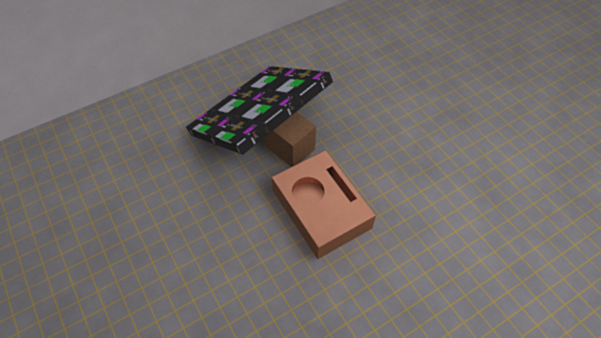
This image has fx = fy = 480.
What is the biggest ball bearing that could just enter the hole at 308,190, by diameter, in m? 0.041 meters
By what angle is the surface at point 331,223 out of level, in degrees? 0 deg
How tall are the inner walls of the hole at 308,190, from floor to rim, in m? 0.012 meters
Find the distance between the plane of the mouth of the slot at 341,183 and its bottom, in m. 0.015 meters
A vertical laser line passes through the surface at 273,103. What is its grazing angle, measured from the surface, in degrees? 59 deg
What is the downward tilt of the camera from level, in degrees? 57 deg
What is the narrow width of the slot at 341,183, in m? 0.010 meters
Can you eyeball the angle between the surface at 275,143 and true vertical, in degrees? 0 deg
